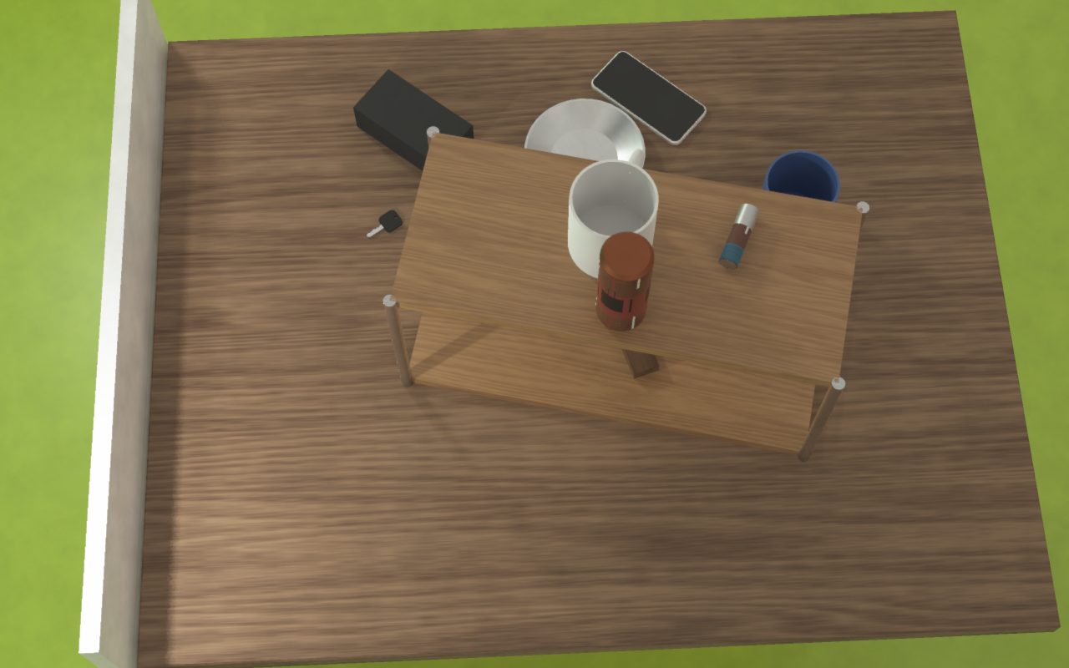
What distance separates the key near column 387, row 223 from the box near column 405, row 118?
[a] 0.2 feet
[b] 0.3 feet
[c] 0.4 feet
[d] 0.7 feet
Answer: c
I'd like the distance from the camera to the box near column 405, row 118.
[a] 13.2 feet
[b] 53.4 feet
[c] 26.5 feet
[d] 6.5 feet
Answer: d
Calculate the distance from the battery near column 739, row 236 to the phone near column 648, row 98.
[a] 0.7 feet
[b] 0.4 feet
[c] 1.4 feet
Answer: c
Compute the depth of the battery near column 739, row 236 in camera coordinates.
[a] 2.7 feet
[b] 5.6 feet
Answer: b
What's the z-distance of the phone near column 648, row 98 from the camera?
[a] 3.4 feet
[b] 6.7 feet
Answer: b
